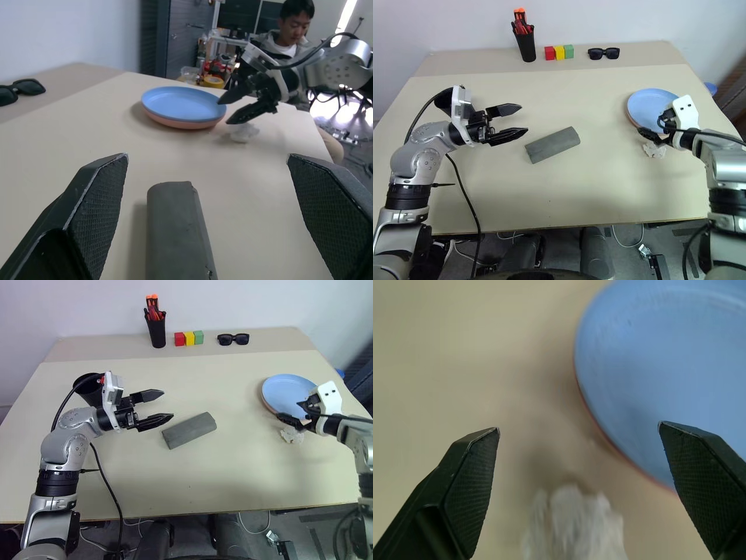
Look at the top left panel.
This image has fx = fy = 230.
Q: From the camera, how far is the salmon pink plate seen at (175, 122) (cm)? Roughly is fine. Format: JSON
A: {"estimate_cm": 45}
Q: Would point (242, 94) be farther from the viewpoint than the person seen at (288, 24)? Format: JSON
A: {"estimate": false}
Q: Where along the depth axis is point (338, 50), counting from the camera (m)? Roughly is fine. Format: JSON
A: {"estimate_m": 0.36}
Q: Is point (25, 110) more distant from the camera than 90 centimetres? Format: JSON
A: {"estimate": false}
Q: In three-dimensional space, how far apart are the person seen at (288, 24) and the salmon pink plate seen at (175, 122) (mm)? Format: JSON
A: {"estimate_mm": 1036}
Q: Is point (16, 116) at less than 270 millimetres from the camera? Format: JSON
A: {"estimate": false}
